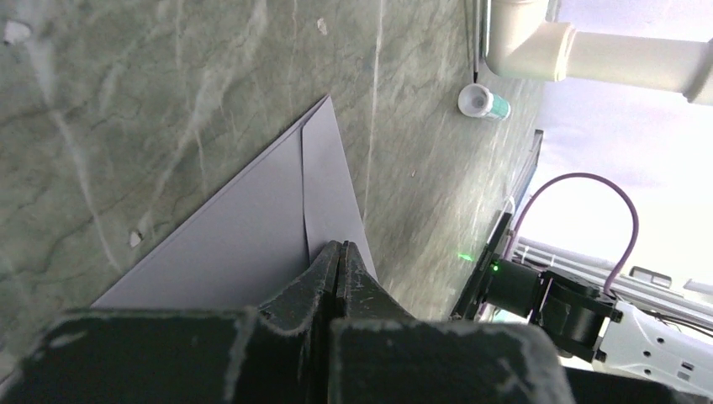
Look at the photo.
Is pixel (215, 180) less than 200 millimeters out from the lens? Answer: yes
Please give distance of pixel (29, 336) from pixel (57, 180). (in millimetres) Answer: 31
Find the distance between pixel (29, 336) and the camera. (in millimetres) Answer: 69
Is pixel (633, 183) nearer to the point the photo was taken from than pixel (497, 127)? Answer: no
